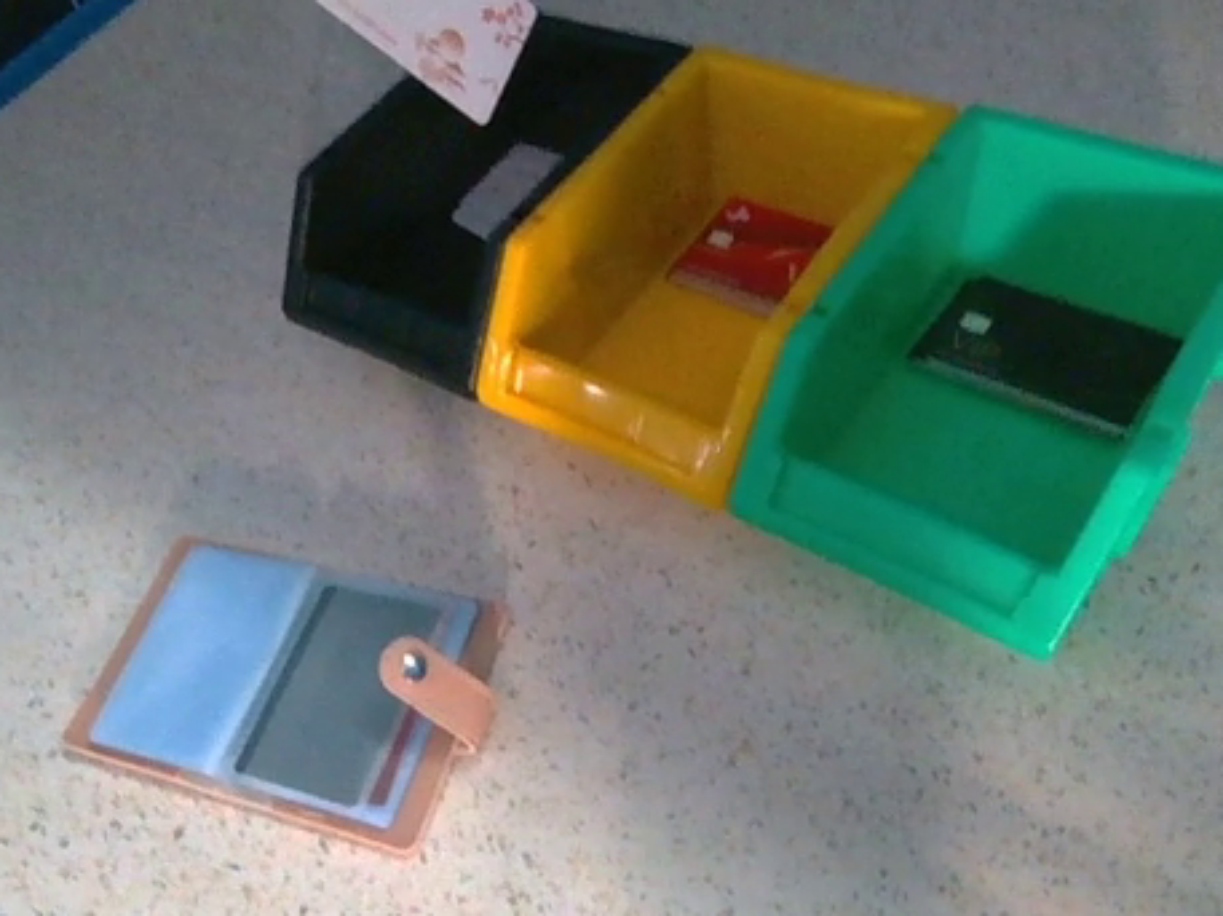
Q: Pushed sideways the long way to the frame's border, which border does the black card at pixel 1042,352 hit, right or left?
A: left
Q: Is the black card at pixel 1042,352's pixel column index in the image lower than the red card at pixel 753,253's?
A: no
